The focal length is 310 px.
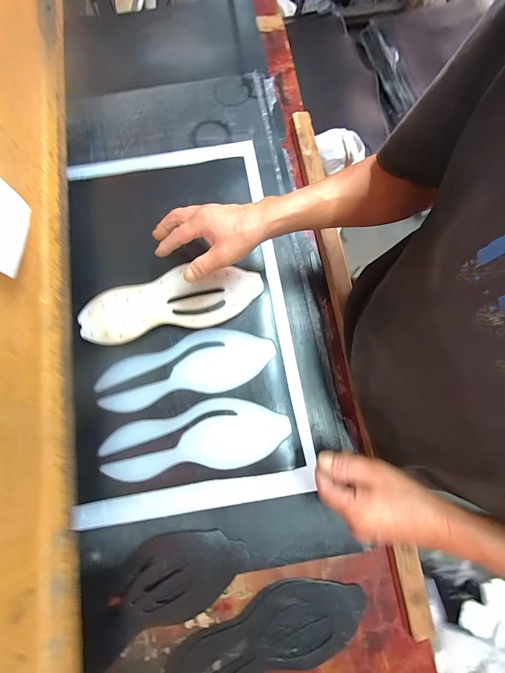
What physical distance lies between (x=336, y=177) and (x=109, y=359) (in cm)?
41.8

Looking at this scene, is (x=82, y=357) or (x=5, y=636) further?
(x=82, y=357)

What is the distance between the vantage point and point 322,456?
1.265 ft

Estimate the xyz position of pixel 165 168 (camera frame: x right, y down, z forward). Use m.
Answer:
(-0.160, -0.309, 0.544)

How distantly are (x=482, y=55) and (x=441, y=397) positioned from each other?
10.04 inches

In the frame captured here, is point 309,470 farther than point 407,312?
Yes

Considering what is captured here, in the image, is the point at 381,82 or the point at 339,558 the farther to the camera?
the point at 381,82

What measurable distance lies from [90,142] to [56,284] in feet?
1.152

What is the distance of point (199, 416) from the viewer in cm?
46.2

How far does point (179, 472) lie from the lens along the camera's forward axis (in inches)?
17.60

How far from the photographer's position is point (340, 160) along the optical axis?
1.037 m

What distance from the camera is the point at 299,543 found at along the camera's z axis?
462mm

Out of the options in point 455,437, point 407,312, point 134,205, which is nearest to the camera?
point 455,437

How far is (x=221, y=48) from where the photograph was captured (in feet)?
2.050

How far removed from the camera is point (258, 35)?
64.8 cm

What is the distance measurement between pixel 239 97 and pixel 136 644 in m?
0.930

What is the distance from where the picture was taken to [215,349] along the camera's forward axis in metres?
0.481

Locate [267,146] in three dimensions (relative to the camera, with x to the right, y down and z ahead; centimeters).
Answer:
(2.8, -37.2, 58.8)

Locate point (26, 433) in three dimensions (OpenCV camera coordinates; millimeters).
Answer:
(-263, 111, 351)

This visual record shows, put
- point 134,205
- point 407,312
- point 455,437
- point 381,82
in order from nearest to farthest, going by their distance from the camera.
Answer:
point 455,437, point 407,312, point 134,205, point 381,82

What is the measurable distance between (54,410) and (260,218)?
0.359 meters

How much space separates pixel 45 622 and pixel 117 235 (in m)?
0.624

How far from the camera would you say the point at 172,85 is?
0.614 metres
